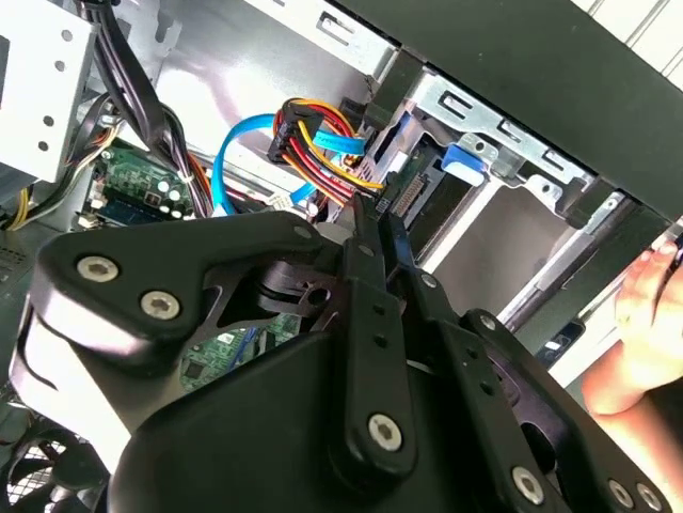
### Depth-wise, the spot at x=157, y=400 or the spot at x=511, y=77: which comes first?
The nearer one is the spot at x=157, y=400.

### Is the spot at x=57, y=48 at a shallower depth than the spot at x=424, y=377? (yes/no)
no

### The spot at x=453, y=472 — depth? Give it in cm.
Somewhere near 7.2 cm.

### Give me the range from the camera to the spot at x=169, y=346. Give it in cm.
It's about 6.7 cm away.

